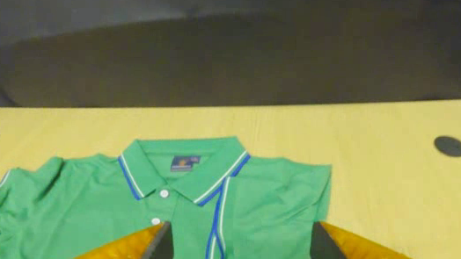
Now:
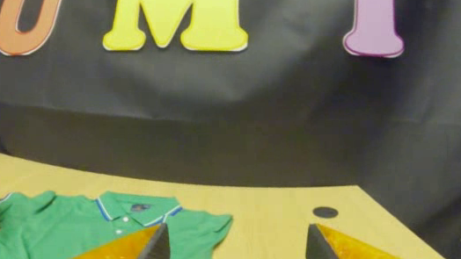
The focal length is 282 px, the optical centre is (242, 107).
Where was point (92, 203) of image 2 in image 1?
[114, 165]
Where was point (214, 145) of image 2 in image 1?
[289, 50]
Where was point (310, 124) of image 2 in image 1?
[427, 17]
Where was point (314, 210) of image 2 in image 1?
[435, 141]
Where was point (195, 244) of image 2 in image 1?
[288, 230]
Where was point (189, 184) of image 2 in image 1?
[256, 111]
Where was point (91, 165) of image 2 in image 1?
[115, 101]
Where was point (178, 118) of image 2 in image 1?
[229, 13]
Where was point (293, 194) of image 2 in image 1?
[402, 119]
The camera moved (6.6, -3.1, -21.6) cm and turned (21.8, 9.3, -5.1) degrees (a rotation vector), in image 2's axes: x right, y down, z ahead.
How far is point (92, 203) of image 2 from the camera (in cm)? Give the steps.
In image 1: (114, 165)
Lens distortion: too large to triangulate
Depth by eye: about 47.5 cm
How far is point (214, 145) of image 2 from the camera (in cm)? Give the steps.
In image 1: (289, 50)
Lens distortion: too large to triangulate
Depth by eye: about 62.7 cm
